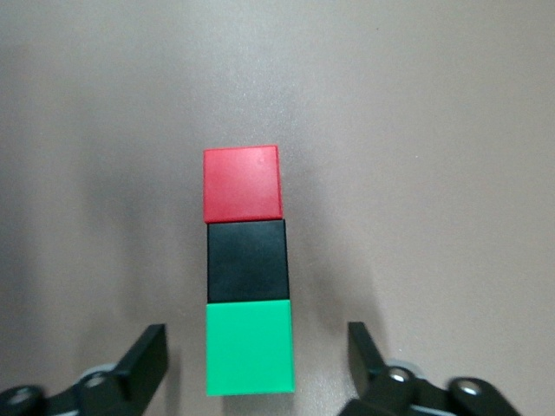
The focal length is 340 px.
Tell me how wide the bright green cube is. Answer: 32 mm.
